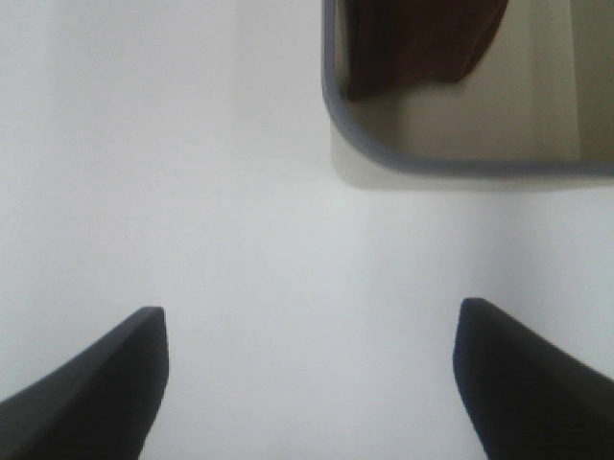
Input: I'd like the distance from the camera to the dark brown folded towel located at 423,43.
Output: 422 millimeters.
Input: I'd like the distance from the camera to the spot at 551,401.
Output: 79 millimeters.
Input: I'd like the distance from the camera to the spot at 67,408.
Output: 75 millimeters.
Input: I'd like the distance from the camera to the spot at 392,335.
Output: 410 millimeters.
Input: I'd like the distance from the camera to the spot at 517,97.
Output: 434 millimeters.
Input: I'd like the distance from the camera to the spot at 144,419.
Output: 105 millimeters.
